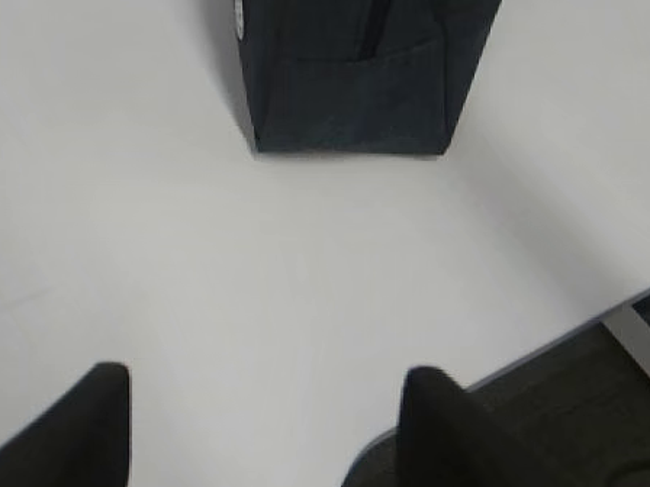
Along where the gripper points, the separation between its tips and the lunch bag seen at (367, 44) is 0.296 metres.
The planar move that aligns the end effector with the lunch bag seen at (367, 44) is 0.060 metres to the right and 0.016 metres up.
